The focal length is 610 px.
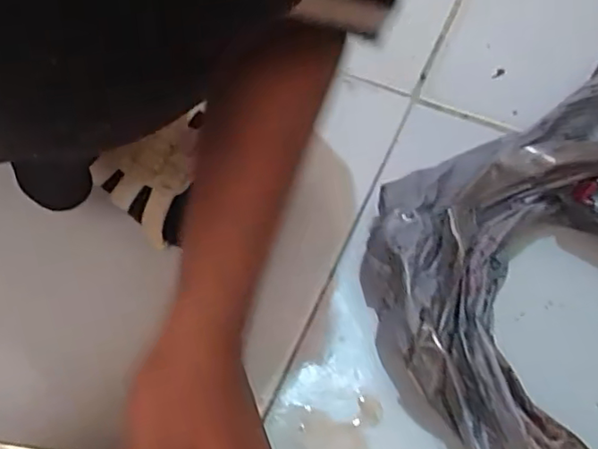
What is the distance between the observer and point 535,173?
16.28 inches

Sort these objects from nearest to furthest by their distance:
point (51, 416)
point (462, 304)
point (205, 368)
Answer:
1. point (205, 368)
2. point (462, 304)
3. point (51, 416)

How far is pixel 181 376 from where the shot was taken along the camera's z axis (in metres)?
0.253

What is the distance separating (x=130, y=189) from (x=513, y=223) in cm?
26.1

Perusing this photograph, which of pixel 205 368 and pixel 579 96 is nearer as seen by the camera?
pixel 205 368

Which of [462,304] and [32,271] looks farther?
[32,271]

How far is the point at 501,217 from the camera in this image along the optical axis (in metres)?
0.412

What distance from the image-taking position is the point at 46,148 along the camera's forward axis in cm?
35.6

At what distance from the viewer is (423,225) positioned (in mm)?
407

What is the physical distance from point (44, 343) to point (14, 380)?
0.033 meters

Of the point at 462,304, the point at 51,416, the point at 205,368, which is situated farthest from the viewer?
the point at 51,416

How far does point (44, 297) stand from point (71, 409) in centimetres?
8.5

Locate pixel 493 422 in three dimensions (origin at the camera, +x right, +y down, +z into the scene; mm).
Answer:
(107, 110, 343)

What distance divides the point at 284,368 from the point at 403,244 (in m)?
0.110

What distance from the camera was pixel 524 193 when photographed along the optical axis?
0.413 meters

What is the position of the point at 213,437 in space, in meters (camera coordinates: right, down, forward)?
(-0.036, 0.089, 0.246)

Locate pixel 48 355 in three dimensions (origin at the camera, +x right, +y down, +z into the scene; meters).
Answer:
(-0.185, 0.096, 0.428)

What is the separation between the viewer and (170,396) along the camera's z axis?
0.248 meters

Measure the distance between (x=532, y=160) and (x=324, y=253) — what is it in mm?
148

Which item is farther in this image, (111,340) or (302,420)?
(111,340)

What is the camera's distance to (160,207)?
16.23 inches

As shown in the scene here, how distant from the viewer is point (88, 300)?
0.438 meters

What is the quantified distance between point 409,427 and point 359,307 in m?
0.085
